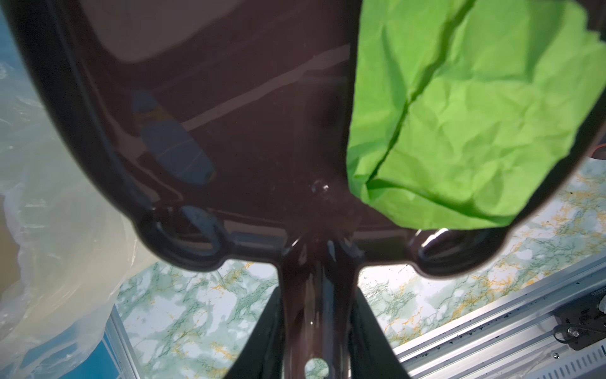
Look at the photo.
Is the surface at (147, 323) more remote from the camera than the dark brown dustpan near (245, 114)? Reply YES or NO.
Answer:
YES.
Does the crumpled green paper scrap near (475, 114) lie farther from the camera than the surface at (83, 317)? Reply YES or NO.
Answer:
NO.
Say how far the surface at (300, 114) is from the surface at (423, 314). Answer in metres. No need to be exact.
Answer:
0.46 m.
